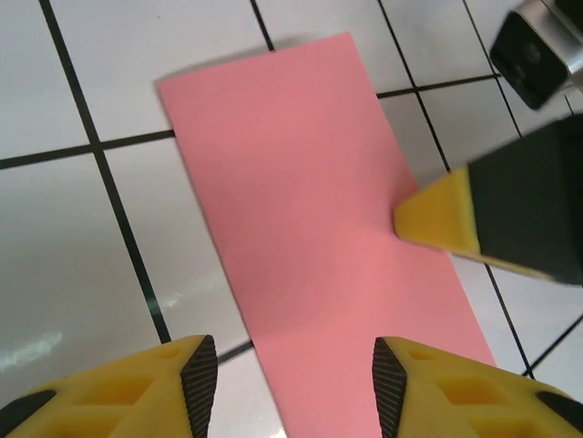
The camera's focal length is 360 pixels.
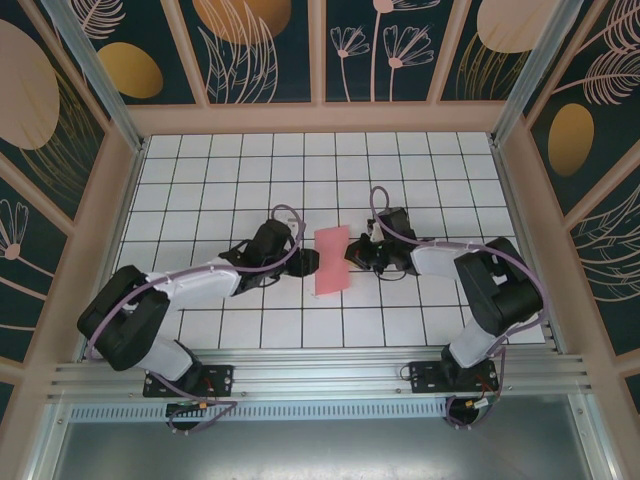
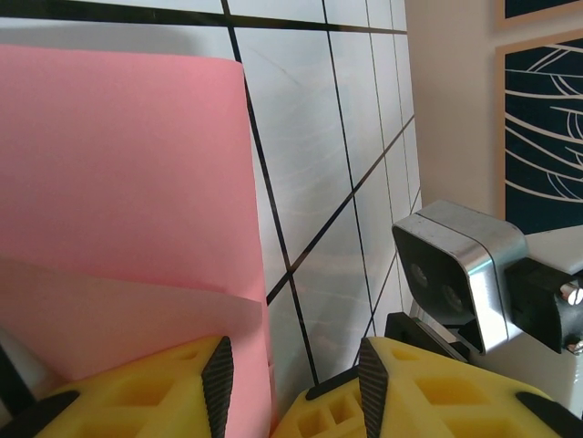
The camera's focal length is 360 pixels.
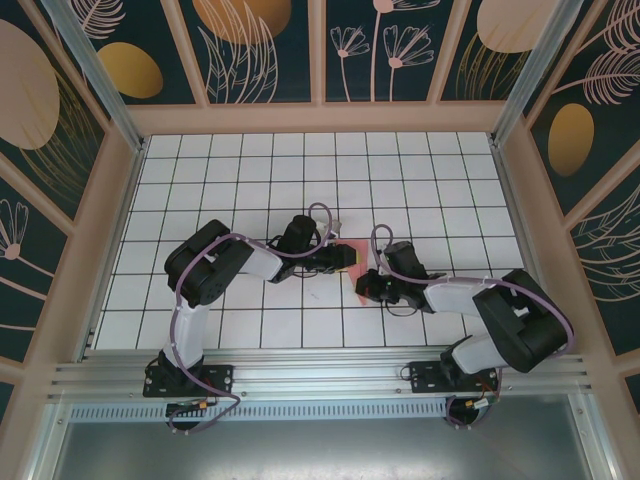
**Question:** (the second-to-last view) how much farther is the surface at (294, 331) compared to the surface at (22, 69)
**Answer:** 0.096 m

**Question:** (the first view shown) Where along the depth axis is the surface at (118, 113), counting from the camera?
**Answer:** 0.153 m

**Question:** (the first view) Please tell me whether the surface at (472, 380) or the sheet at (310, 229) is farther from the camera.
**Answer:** The sheet at (310, 229)

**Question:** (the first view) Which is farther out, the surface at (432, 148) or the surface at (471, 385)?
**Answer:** The surface at (432, 148)

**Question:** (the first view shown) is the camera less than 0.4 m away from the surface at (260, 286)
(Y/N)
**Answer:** Y

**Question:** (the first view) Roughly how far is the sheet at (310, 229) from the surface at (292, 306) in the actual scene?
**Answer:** 0.037 m

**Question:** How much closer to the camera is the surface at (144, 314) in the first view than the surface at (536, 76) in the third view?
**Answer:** 0.315 m

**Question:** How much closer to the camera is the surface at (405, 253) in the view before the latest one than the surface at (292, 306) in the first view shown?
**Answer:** 0.025 m

